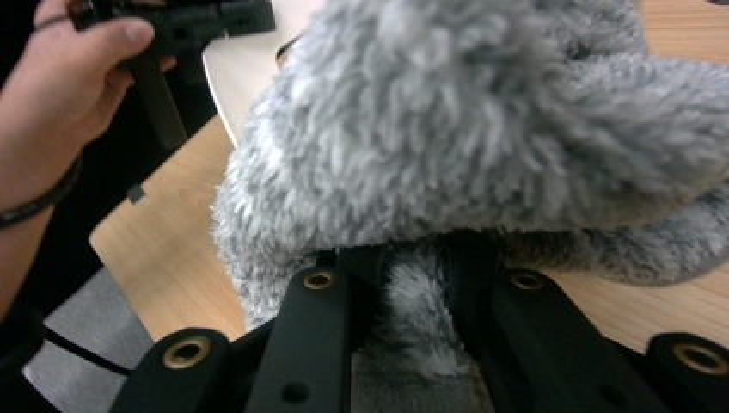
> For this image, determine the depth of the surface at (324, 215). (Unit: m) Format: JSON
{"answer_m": 0.074}
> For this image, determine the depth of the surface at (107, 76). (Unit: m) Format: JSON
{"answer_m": 0.274}
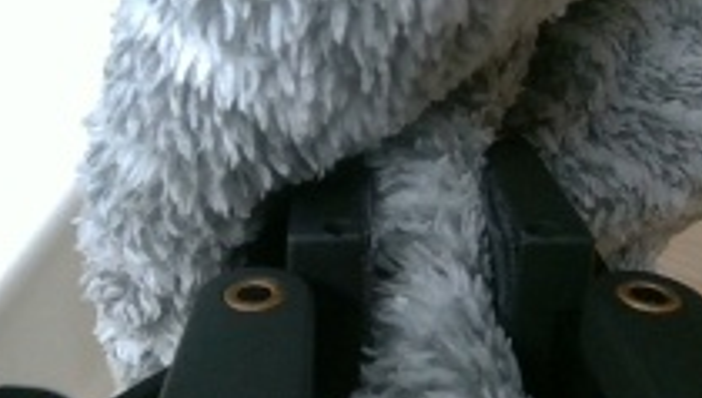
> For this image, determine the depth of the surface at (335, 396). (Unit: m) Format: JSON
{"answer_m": 0.080}
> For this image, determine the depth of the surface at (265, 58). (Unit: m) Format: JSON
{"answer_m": 0.075}
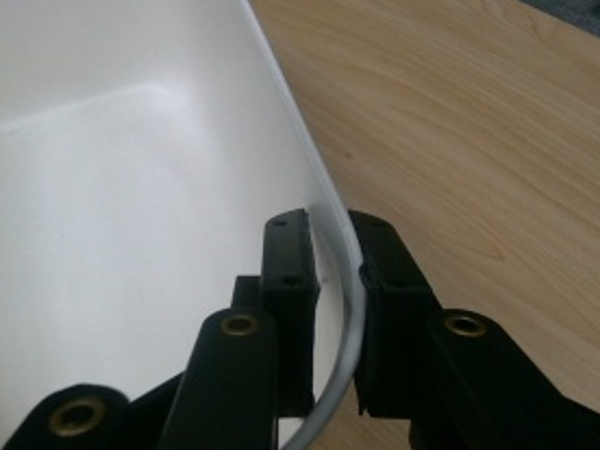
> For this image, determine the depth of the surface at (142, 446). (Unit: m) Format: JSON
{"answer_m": 0.062}
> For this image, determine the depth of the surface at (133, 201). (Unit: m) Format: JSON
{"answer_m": 0.255}
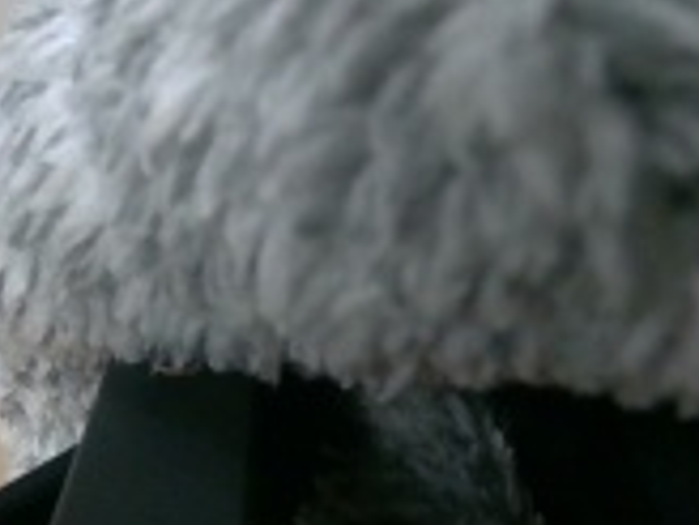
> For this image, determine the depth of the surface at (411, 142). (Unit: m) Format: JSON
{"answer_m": 0.061}
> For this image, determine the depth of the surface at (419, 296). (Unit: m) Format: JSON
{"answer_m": 0.064}
